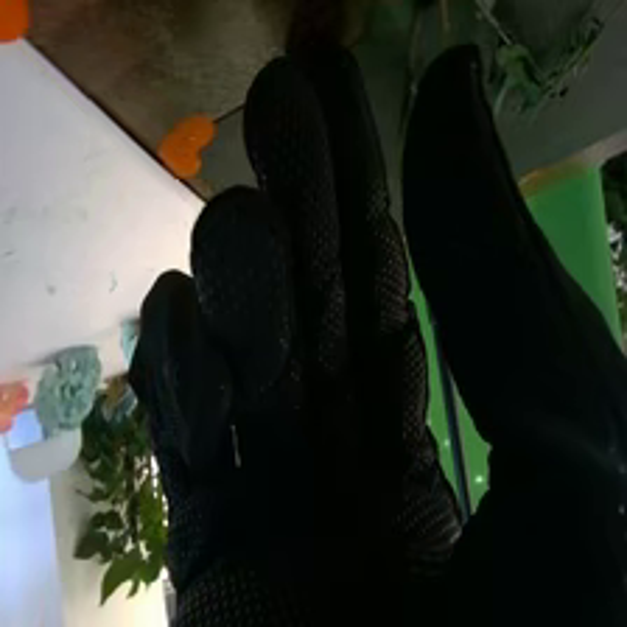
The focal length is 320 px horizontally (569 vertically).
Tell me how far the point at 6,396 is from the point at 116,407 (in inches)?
5.33

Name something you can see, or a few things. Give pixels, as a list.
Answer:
- green stem (524,65)
- white sheet (85,239)

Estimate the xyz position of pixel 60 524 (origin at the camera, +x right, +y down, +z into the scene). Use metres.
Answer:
(-2.083, 0.978, 2.546)

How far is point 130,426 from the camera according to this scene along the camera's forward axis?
2.918 meters

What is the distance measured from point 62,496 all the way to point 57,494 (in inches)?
2.09

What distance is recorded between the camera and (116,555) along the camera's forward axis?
9.534 ft

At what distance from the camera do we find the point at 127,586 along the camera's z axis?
3.063 m

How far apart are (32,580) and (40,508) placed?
305 mm

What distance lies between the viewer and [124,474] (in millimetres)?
2896

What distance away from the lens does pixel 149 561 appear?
9.656 feet

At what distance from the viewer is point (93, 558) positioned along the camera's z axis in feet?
9.222

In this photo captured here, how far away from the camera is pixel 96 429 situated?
2.870 meters

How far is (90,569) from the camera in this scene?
2777 millimetres

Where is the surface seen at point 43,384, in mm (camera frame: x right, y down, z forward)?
(-207, 32, 238)
